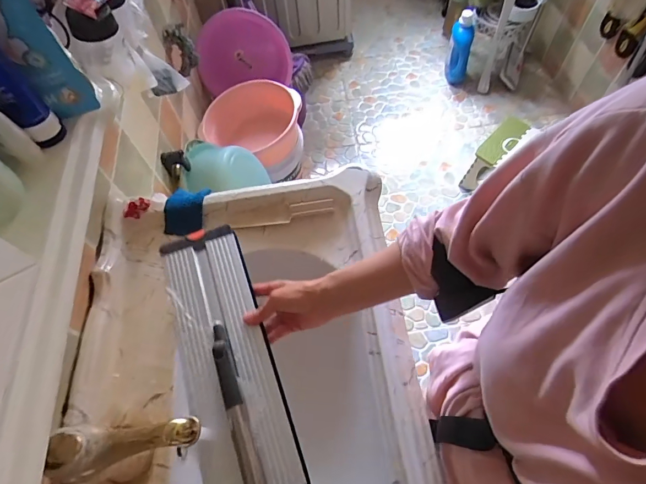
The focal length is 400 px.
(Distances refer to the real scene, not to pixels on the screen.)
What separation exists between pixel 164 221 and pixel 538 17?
220.3 cm

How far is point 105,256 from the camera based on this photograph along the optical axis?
656mm

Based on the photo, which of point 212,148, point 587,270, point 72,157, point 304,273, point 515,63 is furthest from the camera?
point 515,63

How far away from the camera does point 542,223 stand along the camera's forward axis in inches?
12.23

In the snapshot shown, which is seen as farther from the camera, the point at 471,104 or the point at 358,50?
the point at 358,50

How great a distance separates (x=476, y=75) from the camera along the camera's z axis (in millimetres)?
2340

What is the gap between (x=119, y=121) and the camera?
2.651 feet

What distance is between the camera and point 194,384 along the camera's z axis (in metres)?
0.496

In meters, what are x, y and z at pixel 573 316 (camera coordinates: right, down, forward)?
(0.169, 0.050, 0.268)

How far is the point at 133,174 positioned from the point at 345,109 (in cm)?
147.0

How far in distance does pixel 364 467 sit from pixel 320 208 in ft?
1.819

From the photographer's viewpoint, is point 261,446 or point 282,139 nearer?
point 261,446

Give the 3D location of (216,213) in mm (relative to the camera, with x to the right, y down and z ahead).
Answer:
(-190, -51, 711)

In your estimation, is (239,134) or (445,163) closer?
(239,134)

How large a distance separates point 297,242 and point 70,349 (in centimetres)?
36.8

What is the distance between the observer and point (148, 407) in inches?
22.68

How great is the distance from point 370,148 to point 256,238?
4.566 feet

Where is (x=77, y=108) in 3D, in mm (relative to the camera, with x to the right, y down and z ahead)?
(-285, -155, 462)

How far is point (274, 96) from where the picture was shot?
1447 mm

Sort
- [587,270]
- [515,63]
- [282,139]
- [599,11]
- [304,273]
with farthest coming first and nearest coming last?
[515,63], [599,11], [282,139], [304,273], [587,270]

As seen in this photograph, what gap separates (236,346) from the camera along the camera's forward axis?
521 millimetres

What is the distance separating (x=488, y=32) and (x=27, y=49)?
2203mm

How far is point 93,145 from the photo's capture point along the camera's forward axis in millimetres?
453
